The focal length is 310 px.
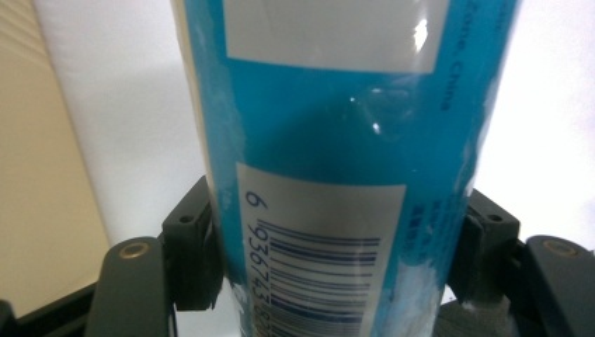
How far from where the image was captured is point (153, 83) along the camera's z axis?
0.671 feet

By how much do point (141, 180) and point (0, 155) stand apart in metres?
0.089

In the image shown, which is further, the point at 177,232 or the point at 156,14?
the point at 156,14

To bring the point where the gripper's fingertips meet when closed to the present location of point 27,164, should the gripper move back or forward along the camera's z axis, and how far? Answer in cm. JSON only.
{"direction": "forward", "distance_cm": 2.0}

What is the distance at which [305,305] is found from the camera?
65 millimetres

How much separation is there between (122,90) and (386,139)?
0.205 m

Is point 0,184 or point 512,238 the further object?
point 0,184

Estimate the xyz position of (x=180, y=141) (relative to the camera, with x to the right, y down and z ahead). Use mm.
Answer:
(-81, -19, 209)

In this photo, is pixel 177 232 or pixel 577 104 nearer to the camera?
pixel 177 232

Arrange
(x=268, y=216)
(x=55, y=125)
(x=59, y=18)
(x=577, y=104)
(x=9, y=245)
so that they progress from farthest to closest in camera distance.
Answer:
(x=577, y=104) → (x=59, y=18) → (x=55, y=125) → (x=9, y=245) → (x=268, y=216)

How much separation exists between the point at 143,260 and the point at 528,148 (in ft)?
0.999

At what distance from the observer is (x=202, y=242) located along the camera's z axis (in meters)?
0.071

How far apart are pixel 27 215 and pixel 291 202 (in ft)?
0.428

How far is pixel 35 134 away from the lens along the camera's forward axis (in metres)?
0.147

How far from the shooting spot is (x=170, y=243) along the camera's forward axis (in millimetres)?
70

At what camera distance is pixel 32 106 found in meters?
0.152

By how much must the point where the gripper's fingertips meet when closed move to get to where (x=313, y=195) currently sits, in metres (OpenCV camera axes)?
(-0.007, -0.003, -0.059)

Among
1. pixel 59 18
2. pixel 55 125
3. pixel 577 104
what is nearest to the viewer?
pixel 55 125

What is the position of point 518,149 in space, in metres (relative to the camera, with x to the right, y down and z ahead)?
(0.188, -0.016, 0.257)

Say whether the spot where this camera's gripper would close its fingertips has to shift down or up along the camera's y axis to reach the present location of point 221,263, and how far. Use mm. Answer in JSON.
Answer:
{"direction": "down", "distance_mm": 17}

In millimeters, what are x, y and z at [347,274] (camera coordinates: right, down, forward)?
(10, 21, 60)

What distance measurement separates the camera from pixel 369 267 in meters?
0.060

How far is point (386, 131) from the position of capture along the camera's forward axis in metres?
0.050

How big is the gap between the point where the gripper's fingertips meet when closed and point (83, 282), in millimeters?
136

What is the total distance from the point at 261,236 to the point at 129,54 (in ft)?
0.644

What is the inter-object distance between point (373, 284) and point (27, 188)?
0.486 feet

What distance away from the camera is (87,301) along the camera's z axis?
6.2 centimetres
